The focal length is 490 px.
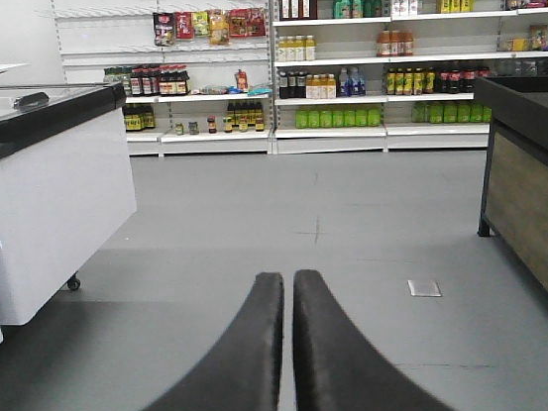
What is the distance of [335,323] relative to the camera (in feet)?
0.303

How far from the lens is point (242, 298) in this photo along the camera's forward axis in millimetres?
1922

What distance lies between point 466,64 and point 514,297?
99.95 inches

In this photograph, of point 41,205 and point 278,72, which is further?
point 278,72

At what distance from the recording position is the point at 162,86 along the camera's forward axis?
3.892 meters

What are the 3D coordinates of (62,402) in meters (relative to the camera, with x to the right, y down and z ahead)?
(-0.606, 0.567, 1.459)

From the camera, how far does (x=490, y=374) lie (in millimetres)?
1461

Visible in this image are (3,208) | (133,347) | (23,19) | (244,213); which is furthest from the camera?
(23,19)

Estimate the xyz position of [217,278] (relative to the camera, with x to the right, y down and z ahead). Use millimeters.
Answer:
(-238, 308, 2082)

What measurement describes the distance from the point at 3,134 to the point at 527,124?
1501 millimetres

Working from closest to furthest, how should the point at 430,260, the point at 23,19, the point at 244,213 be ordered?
the point at 430,260, the point at 244,213, the point at 23,19

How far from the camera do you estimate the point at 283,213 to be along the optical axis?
2.733 metres

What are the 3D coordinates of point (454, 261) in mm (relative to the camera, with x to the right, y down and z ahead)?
(776, 243, 2116)

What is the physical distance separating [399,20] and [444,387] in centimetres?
292.9

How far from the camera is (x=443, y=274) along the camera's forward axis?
2.014 meters

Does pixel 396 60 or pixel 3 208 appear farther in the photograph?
pixel 396 60

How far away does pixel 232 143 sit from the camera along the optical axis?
3906mm

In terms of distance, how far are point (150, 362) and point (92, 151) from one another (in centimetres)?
70.5

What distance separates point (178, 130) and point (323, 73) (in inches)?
50.25

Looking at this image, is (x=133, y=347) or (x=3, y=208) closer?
(x=3, y=208)

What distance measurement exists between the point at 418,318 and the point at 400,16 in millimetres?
2623

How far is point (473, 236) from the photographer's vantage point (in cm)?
234.4

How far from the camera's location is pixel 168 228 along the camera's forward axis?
2.625m
